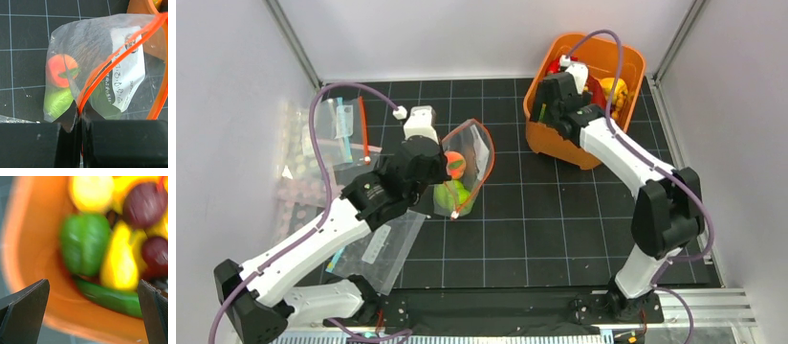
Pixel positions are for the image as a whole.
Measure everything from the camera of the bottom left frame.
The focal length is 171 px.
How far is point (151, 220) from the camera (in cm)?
20.3
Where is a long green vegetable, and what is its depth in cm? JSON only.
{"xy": [108, 297], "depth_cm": 21.1}
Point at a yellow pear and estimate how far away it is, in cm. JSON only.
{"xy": [119, 264], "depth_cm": 22.2}
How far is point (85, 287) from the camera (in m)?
0.225
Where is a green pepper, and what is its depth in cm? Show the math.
Location: (84, 243)
Edges: (82, 274), (86, 213)
Apparent size = √((86 − 82)² + (274 − 213)²) = 61 px
Physical size ≈ 8.4 cm
Depth = focal length × physical size / apparent size = 171 × 8.4 / 61 = 23.5 cm
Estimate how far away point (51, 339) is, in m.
0.316
